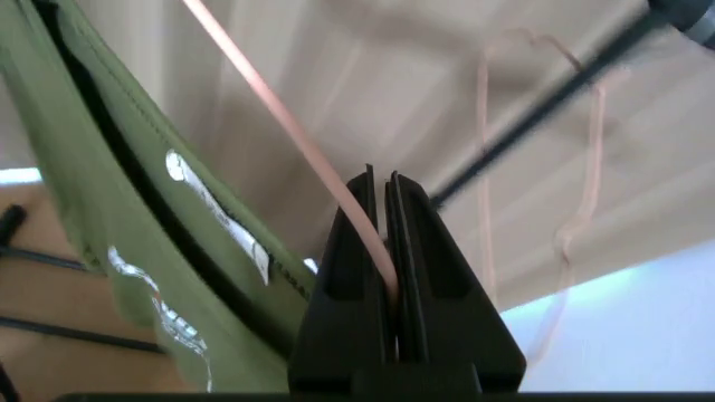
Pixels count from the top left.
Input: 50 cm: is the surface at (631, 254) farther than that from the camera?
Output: Yes
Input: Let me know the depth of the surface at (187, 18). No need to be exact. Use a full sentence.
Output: From where the picture was taken, the surface at (187, 18) is about 54 cm away.
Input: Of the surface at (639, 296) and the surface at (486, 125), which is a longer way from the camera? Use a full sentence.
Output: Checking the surface at (639, 296) against the surface at (486, 125), the farther from the camera turns out to be the surface at (639, 296).
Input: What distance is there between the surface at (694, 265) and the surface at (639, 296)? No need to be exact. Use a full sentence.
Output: Going straight from the surface at (694, 265) to the surface at (639, 296) covers 13 cm.
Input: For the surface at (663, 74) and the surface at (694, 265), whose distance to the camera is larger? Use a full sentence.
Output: Given the surface at (663, 74) and the surface at (694, 265), the farther one from the lens is the surface at (694, 265).
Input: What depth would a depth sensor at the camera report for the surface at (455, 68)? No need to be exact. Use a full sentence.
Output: From the lens, the surface at (455, 68) is about 59 cm away.
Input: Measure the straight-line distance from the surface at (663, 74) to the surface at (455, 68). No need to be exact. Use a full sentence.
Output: The vector from the surface at (663, 74) to the surface at (455, 68) has a length of 35 cm.
